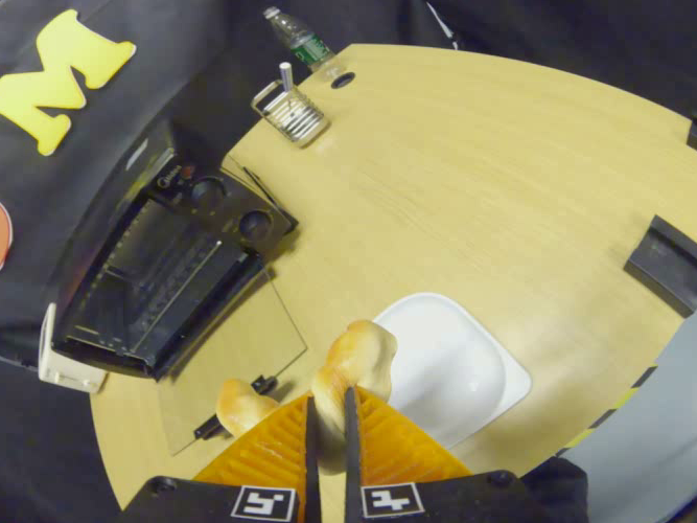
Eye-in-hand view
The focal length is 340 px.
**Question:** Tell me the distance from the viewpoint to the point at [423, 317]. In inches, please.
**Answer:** 11.1

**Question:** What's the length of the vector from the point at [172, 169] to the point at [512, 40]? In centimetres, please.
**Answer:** 94.5

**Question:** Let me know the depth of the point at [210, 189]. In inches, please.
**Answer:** 12.6

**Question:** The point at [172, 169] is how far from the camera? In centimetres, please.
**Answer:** 28.5

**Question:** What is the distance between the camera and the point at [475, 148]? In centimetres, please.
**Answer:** 32.9

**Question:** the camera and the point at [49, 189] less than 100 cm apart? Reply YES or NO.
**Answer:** YES

